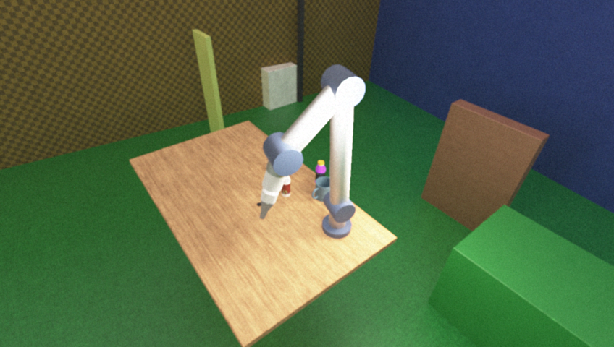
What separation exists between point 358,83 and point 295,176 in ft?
2.778

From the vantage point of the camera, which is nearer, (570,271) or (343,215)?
(343,215)

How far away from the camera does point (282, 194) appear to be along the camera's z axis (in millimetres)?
1630

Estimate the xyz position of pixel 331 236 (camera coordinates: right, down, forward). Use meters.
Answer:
(0.105, 0.271, 1.419)

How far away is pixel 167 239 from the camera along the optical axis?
2.399m

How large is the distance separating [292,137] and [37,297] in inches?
82.28

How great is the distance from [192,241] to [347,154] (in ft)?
2.488

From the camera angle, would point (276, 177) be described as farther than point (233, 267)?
No

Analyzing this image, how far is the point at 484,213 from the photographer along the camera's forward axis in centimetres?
239.3

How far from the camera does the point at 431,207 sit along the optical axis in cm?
273.5

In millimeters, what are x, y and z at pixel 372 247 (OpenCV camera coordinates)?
(279, 316, 1394)

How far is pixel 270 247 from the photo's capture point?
1380 mm

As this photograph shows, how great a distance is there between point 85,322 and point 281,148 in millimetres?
1779

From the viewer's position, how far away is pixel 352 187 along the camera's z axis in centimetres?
291.2

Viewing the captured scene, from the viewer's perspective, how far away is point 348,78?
0.967m

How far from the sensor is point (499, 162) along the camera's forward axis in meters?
2.165

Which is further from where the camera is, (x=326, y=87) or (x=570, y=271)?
(x=570, y=271)
